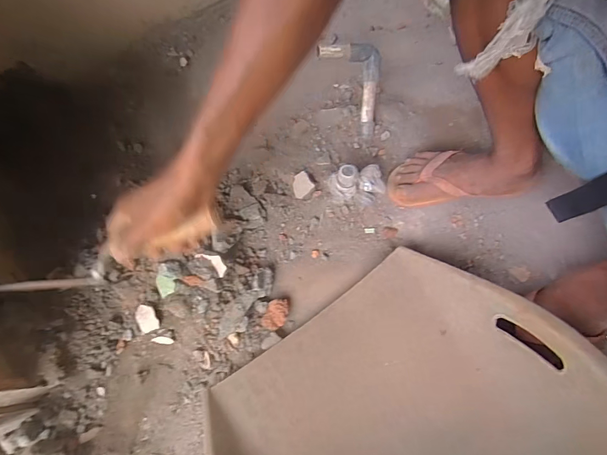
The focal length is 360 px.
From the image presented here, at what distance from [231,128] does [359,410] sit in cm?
38.6

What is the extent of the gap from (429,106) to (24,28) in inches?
27.82

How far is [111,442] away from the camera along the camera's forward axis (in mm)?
487

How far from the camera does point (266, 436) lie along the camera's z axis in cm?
45.9

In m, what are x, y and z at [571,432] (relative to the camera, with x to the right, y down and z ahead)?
(0.300, 0.229, 0.409)

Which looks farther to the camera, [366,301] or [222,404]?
[366,301]

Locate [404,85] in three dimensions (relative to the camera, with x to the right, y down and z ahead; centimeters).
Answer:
(20.3, -28.4, 71.6)

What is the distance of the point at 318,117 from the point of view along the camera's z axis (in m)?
0.676

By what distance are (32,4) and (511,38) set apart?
0.671m

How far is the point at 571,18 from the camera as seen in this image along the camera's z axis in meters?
0.294

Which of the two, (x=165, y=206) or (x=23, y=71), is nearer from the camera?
(x=165, y=206)

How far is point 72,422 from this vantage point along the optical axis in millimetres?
489

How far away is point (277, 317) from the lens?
535mm

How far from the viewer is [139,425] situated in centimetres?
49.8

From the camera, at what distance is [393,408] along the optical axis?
1.556ft

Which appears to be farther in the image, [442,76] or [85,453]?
[442,76]

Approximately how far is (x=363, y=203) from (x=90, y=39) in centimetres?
56.3

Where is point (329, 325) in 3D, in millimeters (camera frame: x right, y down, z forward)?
(38, 142, 528)

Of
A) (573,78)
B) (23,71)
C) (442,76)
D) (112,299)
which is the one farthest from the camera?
(442,76)

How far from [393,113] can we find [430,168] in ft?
0.501

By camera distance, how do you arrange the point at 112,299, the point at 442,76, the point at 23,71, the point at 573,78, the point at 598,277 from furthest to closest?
the point at 442,76 → the point at 23,71 → the point at 112,299 → the point at 598,277 → the point at 573,78

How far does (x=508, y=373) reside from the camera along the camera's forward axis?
45.5cm

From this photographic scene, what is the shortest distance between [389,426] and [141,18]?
2.563ft
